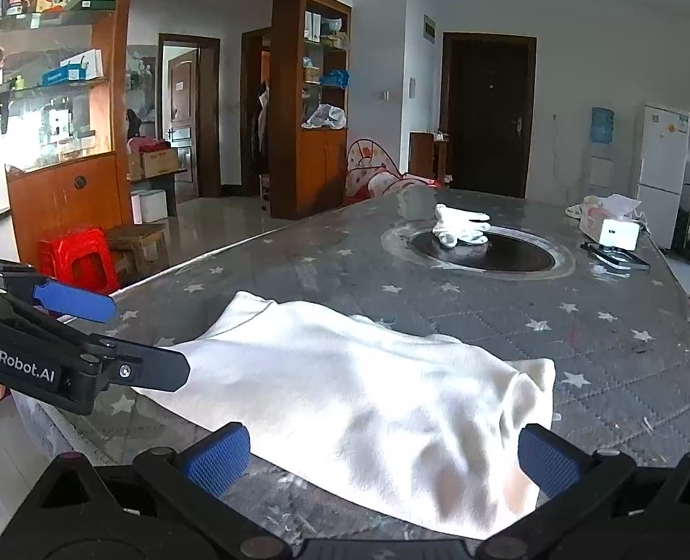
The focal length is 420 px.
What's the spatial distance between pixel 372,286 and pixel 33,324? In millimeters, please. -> 385 mm
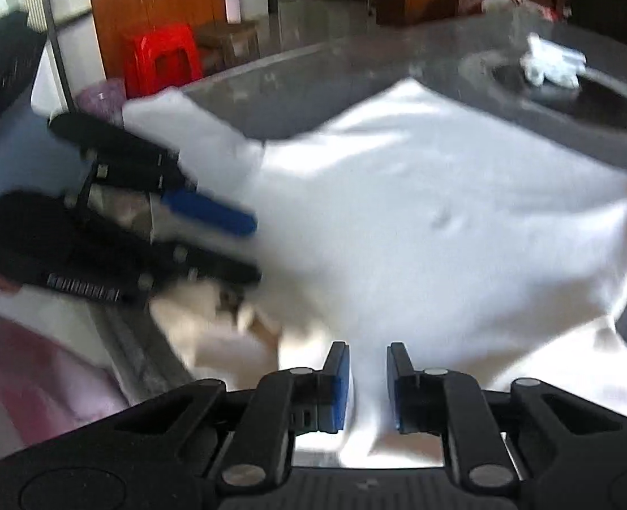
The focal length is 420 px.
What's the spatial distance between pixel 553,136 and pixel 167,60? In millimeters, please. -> 1773 mm
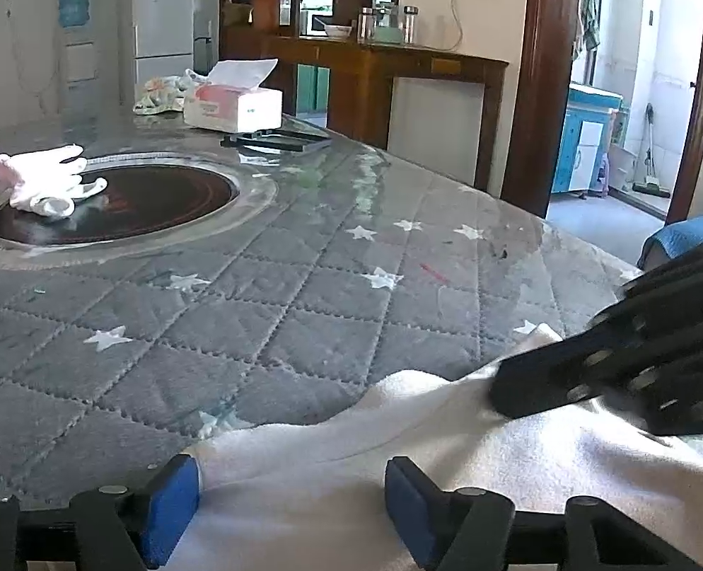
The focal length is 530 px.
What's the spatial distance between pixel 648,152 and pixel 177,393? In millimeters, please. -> 4250 mm
